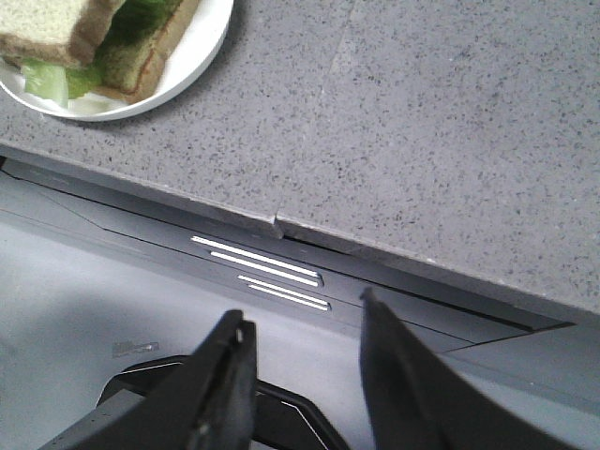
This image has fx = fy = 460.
Suppose someone pokes the plate at (201, 42) so it slides left in the picture; does it go away from the centre or toward the centre of the frame? Format: JSON
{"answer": "away from the centre"}
Where would you grab the sandwich at (73, 47), its left or right side, to pull it out toward the nearest side edge of the image? Format: JSON
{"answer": "left"}
